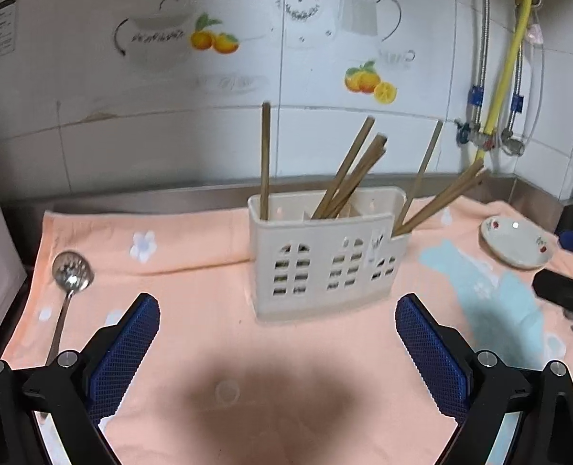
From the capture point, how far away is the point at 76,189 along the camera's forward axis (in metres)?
0.366

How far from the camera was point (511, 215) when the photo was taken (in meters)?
0.553

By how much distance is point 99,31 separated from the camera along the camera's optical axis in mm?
262

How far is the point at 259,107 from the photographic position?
0.387 m

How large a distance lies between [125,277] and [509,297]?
24.05 inches

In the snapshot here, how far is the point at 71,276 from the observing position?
13.38 inches

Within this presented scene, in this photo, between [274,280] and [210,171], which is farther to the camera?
[210,171]

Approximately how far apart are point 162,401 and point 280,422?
0.383 feet

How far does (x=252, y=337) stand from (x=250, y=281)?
99 mm

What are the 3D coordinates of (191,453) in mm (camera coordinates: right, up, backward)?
(-81, -198, -197)

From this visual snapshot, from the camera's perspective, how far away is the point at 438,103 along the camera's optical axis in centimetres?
45.5

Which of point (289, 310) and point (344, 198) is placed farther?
point (289, 310)

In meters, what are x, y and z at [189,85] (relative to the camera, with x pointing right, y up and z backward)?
(-0.129, 0.196, -0.344)

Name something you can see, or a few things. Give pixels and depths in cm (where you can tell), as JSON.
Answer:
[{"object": "white plastic utensil caddy", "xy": [324, 258], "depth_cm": 30.7}, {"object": "metal slotted spoon", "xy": [71, 274], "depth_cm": 33.9}, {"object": "small white saucer", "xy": [515, 240], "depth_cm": 51.2}, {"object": "yellow hose", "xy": [515, 47]}, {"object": "peach towel", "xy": [227, 382], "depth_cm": 27.1}]

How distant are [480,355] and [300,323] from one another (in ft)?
0.962

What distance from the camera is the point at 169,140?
0.376 metres

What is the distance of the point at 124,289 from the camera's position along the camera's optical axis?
1.210 feet

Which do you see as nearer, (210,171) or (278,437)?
(278,437)
